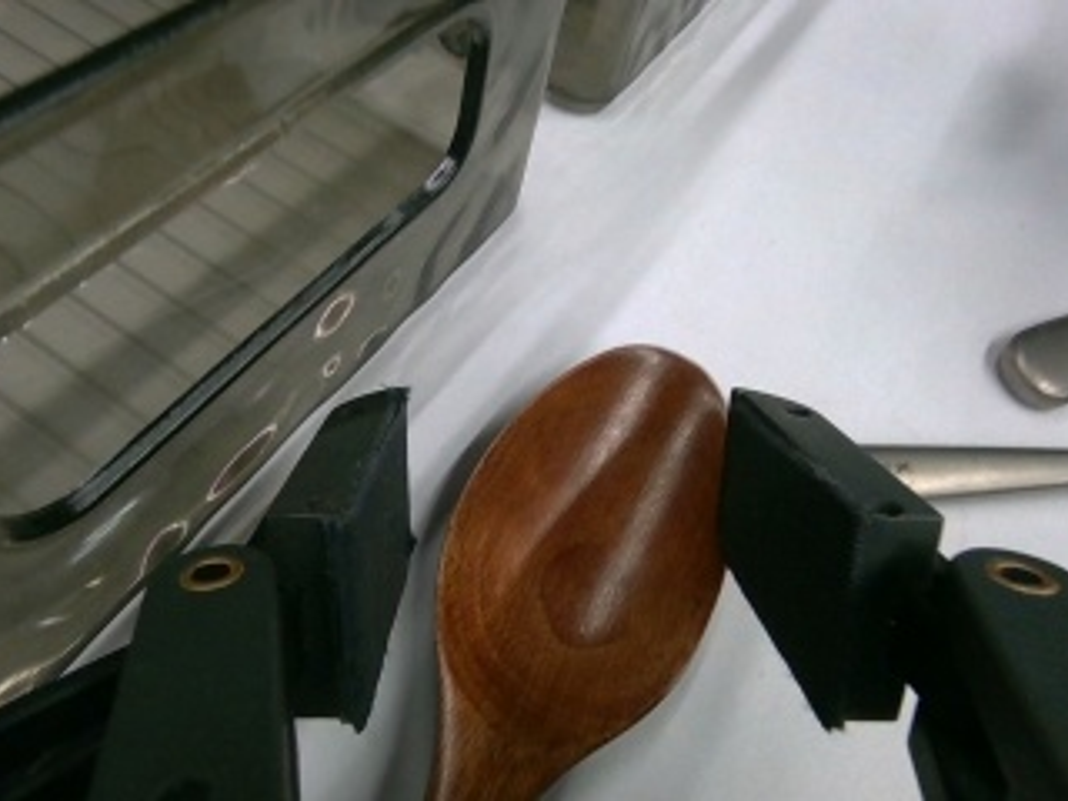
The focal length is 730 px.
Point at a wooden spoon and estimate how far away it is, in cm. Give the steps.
Pixel: (592, 552)
Edge pixels: (442, 568), (722, 580)
Size in pixels = sqrt((722 - 442)^2 + (580 - 568)^2) = 280 px
True size: about 3.7 cm
Depth = focal length * true size / size in pixels = 730 * 3.7 / 280 = 9.6 cm
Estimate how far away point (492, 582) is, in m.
0.088
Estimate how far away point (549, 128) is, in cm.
17.8
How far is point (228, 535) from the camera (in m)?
0.115
